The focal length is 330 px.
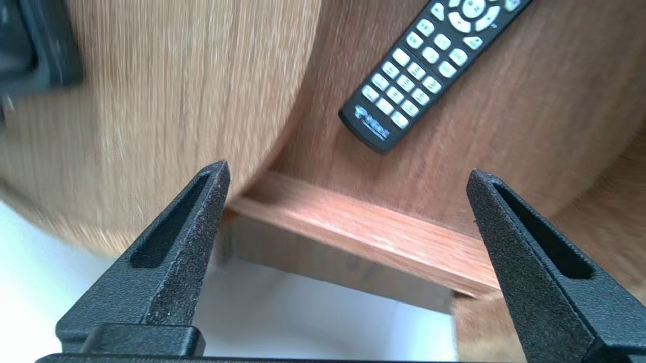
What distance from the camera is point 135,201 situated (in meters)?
0.264

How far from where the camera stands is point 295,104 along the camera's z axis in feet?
0.645

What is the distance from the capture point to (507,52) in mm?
226

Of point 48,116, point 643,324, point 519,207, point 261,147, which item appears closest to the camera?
point 643,324

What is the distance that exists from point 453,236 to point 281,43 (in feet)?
0.652

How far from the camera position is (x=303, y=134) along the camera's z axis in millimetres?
294

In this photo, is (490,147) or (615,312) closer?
(615,312)

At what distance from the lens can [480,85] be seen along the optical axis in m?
0.239

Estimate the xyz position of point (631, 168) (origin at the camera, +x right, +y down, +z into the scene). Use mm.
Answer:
(197, -12, 206)

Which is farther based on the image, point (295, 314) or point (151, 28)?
point (295, 314)

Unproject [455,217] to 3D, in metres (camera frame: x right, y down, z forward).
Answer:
(0.111, 0.026, 0.274)

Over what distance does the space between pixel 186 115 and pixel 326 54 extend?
0.121 m

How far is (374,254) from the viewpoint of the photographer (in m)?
0.231

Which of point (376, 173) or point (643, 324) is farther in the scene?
point (376, 173)

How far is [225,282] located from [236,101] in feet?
2.883

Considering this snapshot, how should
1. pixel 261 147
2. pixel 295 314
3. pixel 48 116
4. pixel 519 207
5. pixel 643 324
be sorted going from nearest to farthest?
pixel 643 324 < pixel 519 207 < pixel 261 147 < pixel 48 116 < pixel 295 314

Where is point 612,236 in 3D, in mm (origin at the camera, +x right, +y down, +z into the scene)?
(177, 30, 197)

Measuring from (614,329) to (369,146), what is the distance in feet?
0.674

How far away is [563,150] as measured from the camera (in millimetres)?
233

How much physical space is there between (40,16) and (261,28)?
143mm

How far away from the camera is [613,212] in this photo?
20.4cm

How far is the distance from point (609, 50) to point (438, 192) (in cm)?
14.4

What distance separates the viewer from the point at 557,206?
0.245 meters
